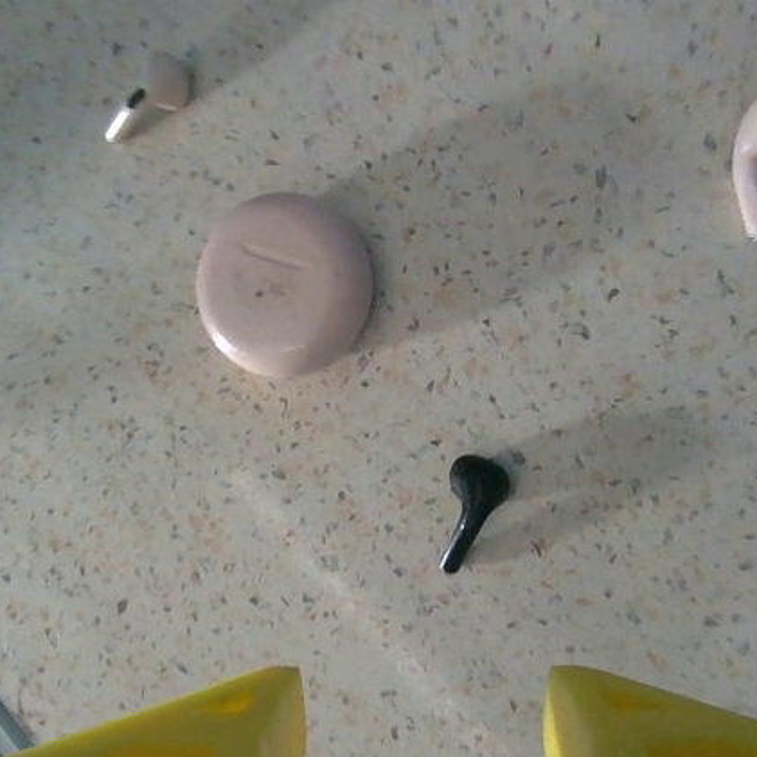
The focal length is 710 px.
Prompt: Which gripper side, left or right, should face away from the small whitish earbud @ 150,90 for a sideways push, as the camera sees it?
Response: Right

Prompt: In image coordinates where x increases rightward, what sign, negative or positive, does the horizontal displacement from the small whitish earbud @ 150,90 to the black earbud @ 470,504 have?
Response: Positive

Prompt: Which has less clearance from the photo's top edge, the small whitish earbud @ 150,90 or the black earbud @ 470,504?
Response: The small whitish earbud

